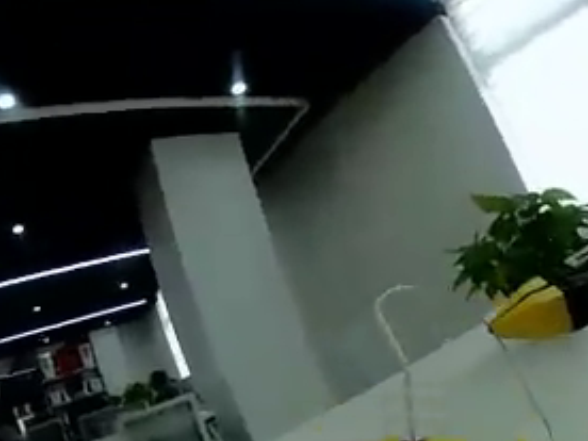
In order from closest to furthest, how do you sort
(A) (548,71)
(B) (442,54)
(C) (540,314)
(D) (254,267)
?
1. (C) (540,314)
2. (A) (548,71)
3. (B) (442,54)
4. (D) (254,267)

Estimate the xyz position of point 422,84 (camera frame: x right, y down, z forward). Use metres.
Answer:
(0.794, -0.879, 2.723)

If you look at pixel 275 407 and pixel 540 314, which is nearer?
pixel 540 314

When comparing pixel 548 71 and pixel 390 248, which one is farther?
pixel 390 248

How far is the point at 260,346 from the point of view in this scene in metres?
2.99

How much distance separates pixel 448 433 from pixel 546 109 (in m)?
2.13

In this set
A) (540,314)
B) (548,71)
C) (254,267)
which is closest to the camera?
(540,314)

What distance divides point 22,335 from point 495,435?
209.84 inches

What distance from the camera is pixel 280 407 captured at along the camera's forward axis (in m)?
2.86

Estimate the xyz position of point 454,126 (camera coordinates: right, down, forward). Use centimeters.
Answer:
(94.9, -57.2, 256.3)

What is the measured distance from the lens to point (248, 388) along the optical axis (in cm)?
281.6

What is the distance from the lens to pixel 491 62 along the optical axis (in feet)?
7.84

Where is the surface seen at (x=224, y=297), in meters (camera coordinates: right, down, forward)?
(-0.474, 0.503, 2.992)

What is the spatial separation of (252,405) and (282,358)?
0.41 metres

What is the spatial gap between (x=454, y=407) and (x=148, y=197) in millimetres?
2850

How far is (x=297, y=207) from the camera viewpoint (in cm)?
379.4

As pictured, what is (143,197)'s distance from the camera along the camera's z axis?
3.24 meters

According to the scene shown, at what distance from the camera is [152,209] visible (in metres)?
3.16

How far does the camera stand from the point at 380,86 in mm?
3001

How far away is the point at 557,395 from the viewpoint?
0.54 meters

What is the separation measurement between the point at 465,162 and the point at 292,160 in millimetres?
1621

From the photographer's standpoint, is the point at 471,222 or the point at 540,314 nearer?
the point at 540,314

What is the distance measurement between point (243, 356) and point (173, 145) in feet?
5.08
